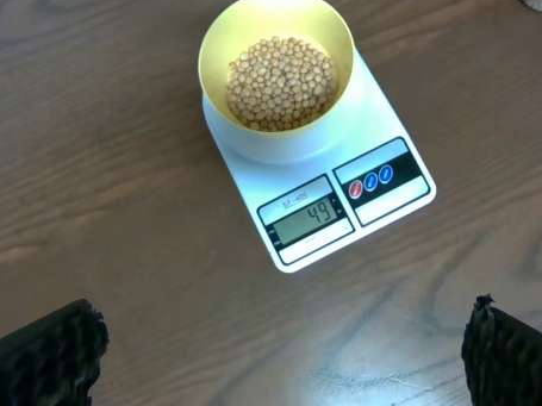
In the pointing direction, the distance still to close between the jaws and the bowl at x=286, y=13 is 0.28 meters.
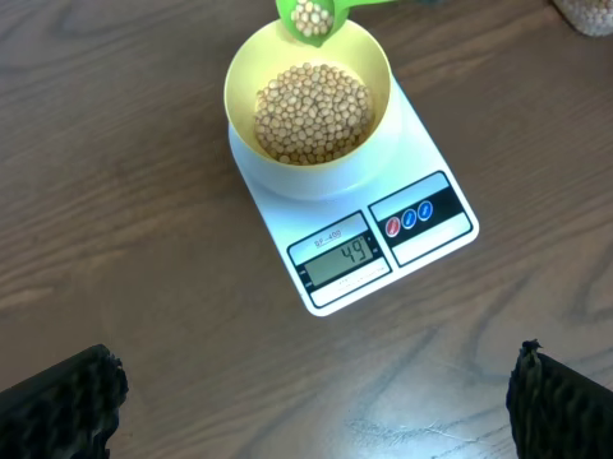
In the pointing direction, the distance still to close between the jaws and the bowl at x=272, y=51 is 0.27 meters.
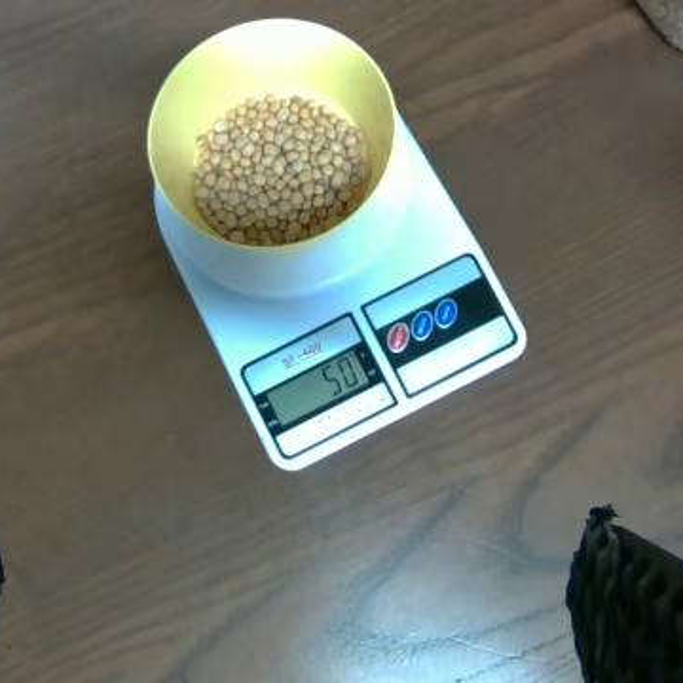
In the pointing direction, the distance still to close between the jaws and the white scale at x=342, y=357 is 0.22 meters.
